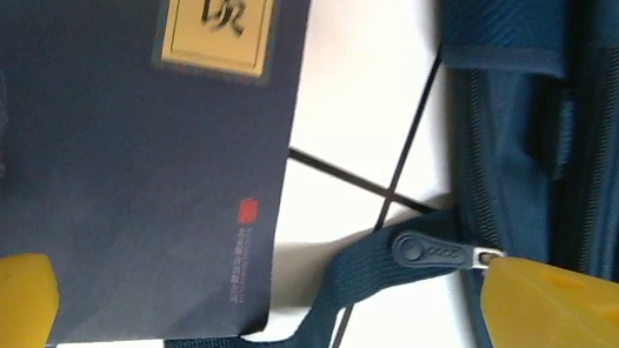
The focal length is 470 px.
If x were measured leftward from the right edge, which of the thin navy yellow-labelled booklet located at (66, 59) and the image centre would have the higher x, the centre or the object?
the object
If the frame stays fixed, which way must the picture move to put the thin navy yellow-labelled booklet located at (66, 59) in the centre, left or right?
right
